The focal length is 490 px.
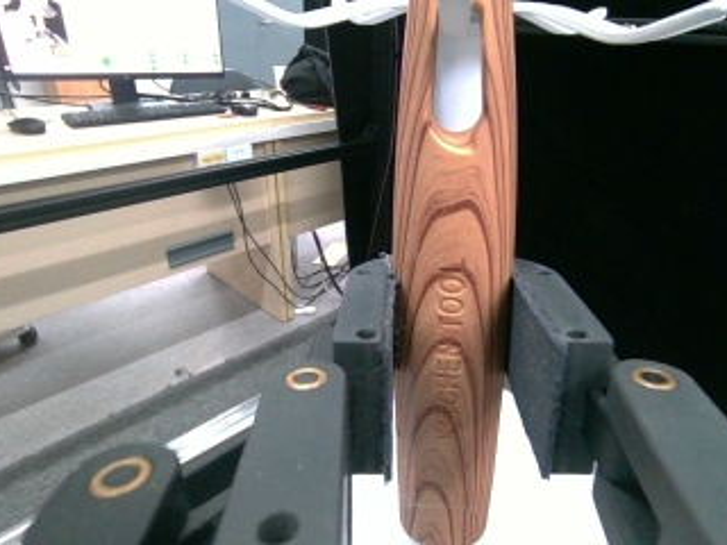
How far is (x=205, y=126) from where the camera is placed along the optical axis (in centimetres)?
148.5

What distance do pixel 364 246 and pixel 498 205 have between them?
4.799 feet

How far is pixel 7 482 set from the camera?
1307mm

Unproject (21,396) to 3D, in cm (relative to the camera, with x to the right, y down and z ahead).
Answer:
(-104.3, 37.9, 157.6)

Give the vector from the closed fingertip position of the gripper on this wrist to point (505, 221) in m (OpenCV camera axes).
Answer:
(0.010, -0.017, -0.019)

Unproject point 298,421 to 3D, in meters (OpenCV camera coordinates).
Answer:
(-0.008, 0.018, 0.062)

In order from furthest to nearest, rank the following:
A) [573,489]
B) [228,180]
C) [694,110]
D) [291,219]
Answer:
1. [291,219]
2. [228,180]
3. [694,110]
4. [573,489]

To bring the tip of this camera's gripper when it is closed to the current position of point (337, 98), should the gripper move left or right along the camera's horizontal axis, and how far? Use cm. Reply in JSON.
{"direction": "left", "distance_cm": 8.5}

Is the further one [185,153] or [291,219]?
[291,219]

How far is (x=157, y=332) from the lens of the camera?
1874 millimetres

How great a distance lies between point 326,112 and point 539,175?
84.3 cm

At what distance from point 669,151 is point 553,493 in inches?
31.20

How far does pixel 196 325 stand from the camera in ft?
6.273

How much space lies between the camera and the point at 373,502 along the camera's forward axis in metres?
0.460

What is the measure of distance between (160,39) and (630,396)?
1.880m

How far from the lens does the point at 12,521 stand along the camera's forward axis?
1.219 metres

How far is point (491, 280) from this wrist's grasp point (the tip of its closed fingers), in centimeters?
2.1

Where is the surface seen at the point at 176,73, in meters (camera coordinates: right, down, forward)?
(-0.627, -0.670, 1.700)

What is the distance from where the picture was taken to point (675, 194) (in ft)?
3.166

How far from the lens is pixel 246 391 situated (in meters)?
1.597

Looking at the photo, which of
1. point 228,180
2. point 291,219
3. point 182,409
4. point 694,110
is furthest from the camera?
point 291,219

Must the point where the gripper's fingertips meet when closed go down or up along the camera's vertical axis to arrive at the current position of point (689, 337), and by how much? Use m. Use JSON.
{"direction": "down", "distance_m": 0.136}

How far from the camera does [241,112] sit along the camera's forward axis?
1639 millimetres

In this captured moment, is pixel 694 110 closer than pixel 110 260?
Yes

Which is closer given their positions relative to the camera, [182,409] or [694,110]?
[694,110]

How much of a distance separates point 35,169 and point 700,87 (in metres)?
1.411

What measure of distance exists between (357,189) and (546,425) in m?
1.405
